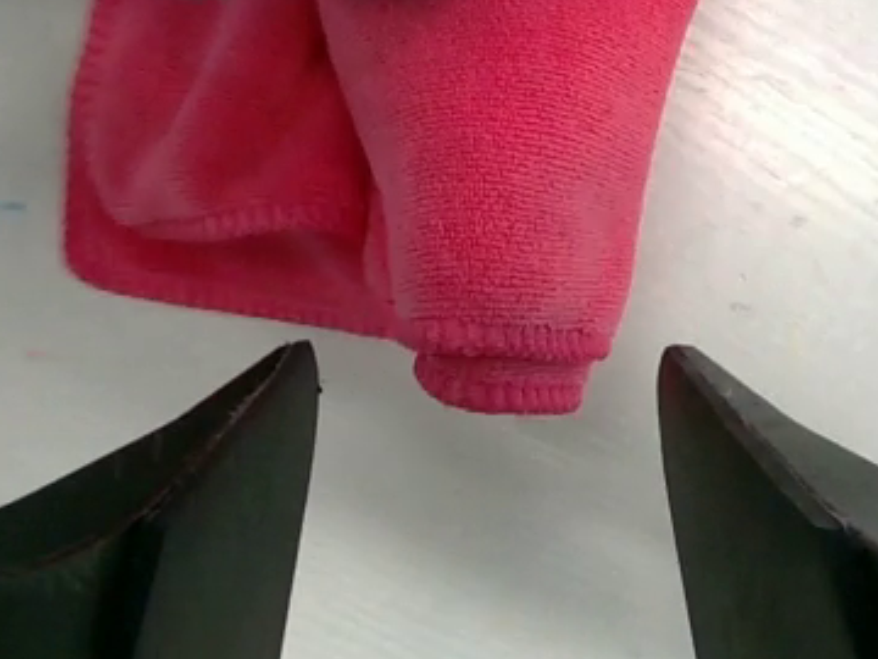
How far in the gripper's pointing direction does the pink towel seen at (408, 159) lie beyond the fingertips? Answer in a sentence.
Depth-wise, along the approach, the pink towel seen at (408, 159) lies in front of the fingers by 38 mm.
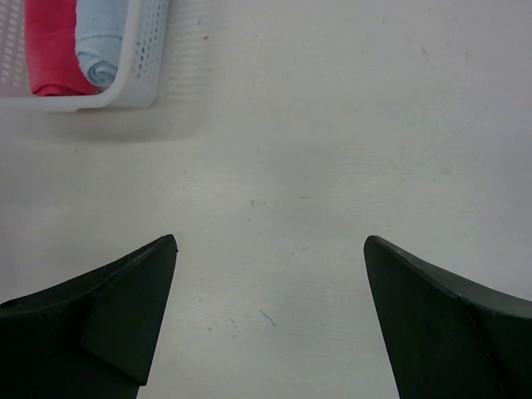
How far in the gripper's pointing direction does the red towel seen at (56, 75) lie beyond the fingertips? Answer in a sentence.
Depth-wise, along the approach, the red towel seen at (56, 75) lies in front of the fingers by 307 mm.
